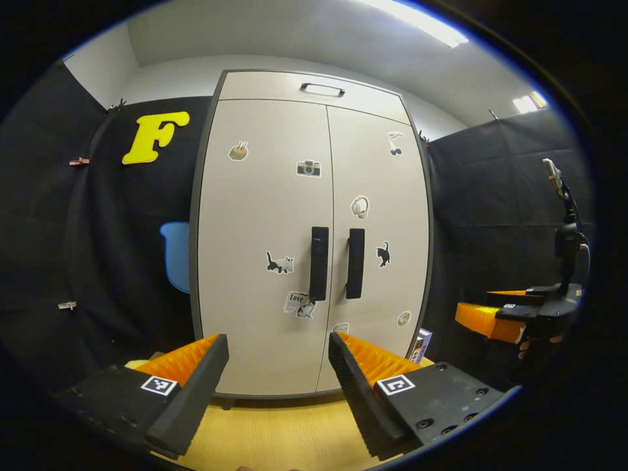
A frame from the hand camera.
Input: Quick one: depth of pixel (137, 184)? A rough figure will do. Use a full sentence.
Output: Pixel (137, 184) lies at roughly 23 inches from the camera.
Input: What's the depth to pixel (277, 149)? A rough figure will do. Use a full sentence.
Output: Pixel (277, 149) sits 15 inches from the camera.
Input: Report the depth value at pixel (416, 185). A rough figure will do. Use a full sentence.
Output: Pixel (416, 185) is at a depth of 18 inches.
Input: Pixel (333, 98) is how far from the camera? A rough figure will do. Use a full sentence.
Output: Pixel (333, 98) is at a depth of 17 inches.
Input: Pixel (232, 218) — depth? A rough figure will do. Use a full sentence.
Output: The camera sees pixel (232, 218) at a depth of 14 inches.
